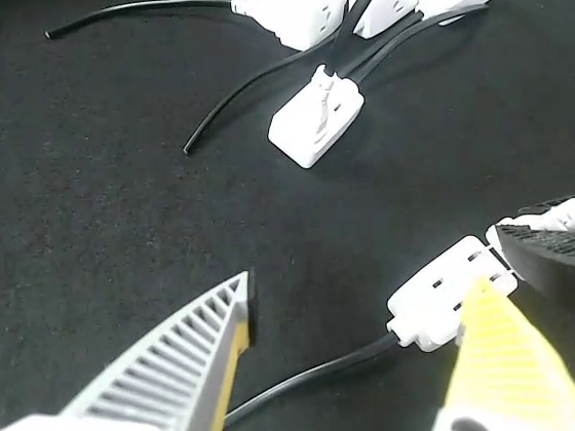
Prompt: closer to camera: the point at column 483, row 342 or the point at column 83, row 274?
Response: the point at column 483, row 342

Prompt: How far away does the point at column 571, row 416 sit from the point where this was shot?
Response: about 7.7 cm

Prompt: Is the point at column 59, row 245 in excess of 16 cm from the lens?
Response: yes

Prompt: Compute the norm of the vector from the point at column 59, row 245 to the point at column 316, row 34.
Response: about 18.3 cm

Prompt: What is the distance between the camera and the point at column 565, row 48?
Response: about 29.1 cm

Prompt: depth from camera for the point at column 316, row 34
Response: about 27.4 cm

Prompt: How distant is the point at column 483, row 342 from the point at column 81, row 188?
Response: about 20.6 cm

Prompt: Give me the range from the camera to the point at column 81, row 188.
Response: about 23.8 cm

